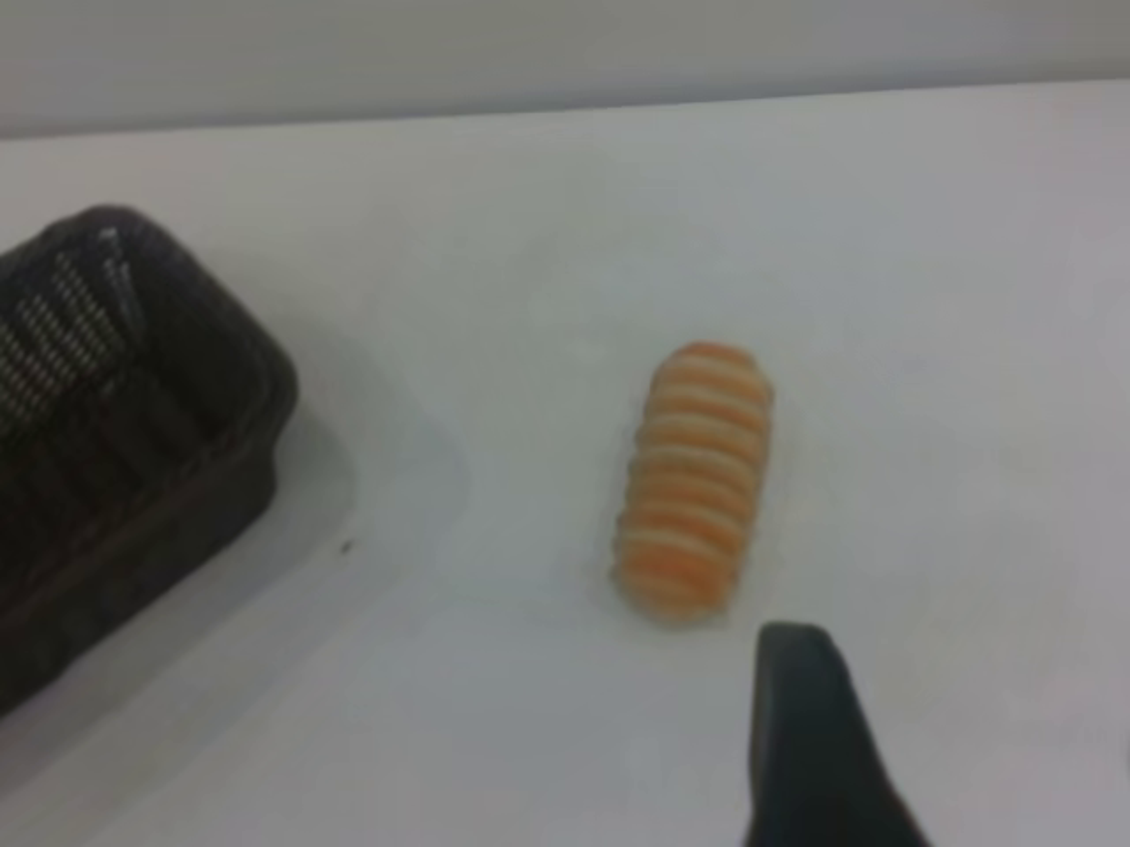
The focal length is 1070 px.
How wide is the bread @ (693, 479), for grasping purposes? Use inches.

About 2.4 in

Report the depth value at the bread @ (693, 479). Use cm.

About 48.2 cm

